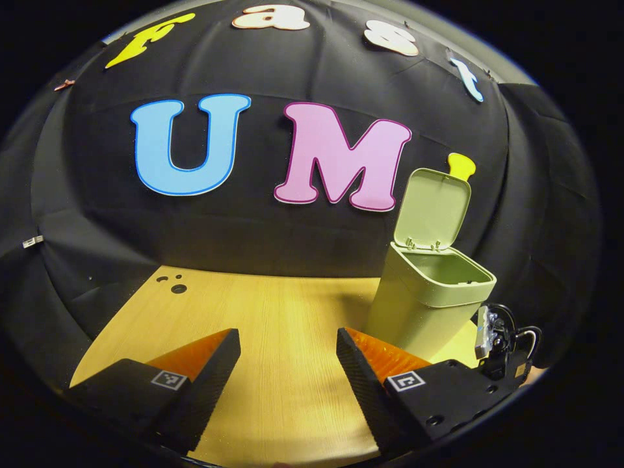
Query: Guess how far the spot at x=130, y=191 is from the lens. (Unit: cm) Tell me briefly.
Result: Around 41.1 cm.
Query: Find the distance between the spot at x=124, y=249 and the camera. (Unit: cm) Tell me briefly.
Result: It's 48.2 cm away.
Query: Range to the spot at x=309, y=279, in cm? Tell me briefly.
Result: It's about 70.6 cm away.
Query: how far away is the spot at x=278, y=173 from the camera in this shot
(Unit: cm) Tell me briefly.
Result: 49.9 cm from the camera.
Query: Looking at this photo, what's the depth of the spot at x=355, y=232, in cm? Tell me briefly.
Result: About 62.1 cm from the camera.
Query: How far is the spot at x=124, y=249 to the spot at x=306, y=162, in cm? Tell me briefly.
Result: Around 65.9 cm, point to point.
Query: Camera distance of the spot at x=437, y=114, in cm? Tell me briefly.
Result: It's roughly 46.5 cm from the lens.
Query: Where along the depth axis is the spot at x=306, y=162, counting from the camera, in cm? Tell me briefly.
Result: Close to 49.5 cm.
